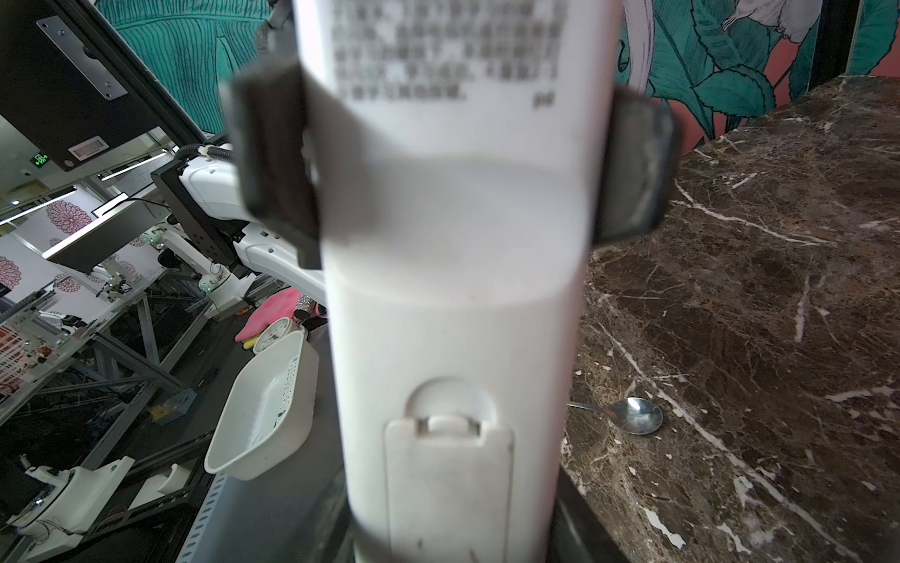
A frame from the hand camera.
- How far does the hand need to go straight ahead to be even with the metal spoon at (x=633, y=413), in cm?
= 16.2
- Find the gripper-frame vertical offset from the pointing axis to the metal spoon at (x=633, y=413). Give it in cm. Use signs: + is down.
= 15.2
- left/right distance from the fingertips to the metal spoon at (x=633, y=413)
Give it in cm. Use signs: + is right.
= 18.6
